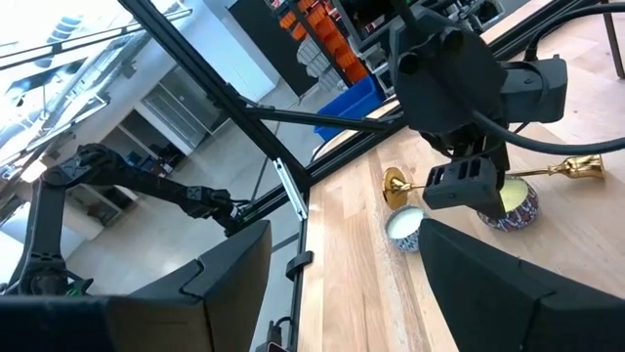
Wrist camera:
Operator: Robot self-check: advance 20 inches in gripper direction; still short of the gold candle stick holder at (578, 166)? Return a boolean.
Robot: False
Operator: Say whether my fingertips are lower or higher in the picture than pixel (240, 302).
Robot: Higher.
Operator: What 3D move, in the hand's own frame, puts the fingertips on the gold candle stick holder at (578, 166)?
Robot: Right: 10.3 inches; down: 1.8 inches; forward: 8.3 inches.
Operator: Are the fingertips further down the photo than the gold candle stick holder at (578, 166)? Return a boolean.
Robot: True.
